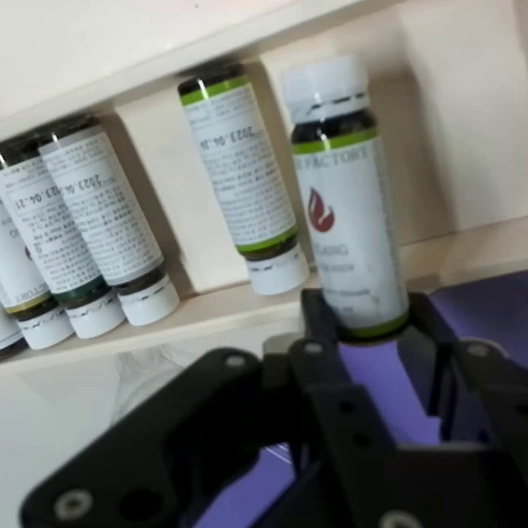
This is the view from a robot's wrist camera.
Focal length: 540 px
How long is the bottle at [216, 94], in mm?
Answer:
77 millimeters
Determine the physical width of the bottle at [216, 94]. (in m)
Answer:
0.023 meters
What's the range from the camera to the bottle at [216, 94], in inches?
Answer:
6.6 inches
